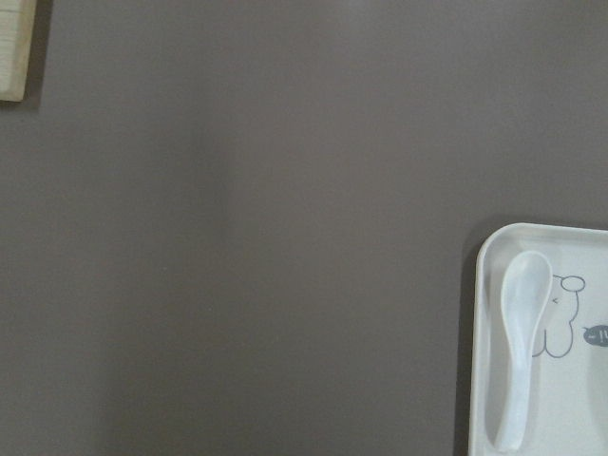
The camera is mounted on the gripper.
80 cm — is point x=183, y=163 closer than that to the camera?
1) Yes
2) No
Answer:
1) Yes
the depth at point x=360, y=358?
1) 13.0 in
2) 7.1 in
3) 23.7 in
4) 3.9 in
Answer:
1) 13.0 in
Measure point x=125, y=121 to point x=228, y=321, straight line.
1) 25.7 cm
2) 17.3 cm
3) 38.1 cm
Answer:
2) 17.3 cm
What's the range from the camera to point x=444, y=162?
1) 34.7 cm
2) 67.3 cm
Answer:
1) 34.7 cm
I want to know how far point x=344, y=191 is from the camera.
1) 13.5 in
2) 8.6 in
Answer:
1) 13.5 in
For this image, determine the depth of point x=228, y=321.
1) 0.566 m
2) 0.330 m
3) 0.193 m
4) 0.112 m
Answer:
2) 0.330 m
